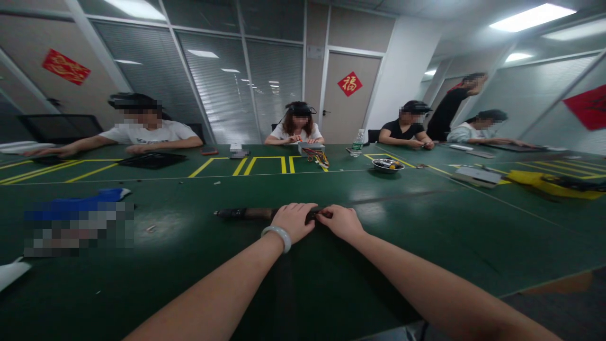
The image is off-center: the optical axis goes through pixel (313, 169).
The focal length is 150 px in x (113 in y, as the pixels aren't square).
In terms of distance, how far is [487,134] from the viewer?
1.81 m

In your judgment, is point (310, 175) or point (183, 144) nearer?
point (310, 175)

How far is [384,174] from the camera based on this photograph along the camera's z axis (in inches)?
29.31

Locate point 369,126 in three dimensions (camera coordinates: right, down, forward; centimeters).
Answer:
(112.0, -113.5, 294.2)

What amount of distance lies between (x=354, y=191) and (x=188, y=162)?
87.6 cm

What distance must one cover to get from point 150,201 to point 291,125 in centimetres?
99.0

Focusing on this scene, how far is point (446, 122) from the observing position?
226.7 centimetres

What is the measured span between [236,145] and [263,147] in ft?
0.59

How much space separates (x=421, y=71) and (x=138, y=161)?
389.3cm

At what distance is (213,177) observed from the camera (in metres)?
0.65

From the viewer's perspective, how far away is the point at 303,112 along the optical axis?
1.11 m

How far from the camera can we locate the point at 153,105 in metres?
1.05

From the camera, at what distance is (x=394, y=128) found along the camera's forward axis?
57.52 inches

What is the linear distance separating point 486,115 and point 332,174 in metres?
2.29

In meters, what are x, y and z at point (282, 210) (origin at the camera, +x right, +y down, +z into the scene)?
(-0.079, 0.138, 0.374)

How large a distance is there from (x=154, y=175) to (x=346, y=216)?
823 mm

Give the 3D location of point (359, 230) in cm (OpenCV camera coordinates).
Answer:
(10.4, 18.6, 33.6)

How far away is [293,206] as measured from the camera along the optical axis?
0.38 metres

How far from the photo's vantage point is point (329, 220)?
0.37m
